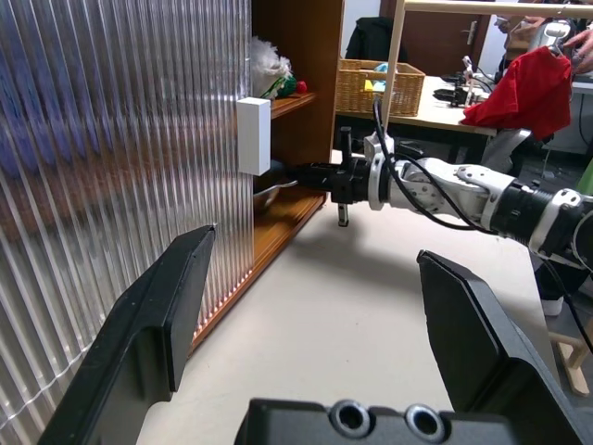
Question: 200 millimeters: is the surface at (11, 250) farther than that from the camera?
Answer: nope

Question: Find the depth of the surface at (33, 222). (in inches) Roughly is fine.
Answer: 6 inches

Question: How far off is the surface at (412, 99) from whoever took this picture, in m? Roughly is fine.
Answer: 0.96 meters

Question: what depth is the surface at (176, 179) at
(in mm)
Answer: 233 millimeters

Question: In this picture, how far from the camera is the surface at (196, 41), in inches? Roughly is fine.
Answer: 9 inches

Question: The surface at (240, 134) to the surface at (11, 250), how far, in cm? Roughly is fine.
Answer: 17 centimeters

